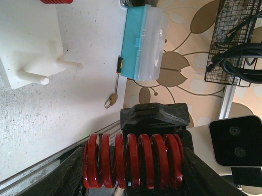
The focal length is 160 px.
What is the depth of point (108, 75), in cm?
55.7
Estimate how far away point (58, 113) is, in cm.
37.8
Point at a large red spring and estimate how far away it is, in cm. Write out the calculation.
Pixel: (133, 161)
Edge pixels: (83, 160), (182, 161)
Size in pixels = √((182 − 83)² + (161 − 160)²) = 99 px
Real size ≈ 5.0 cm
Distance from the camera = focal length × real size ÷ size in pixels = 160 × 5.0 ÷ 99 = 8.1 cm
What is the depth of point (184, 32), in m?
0.658
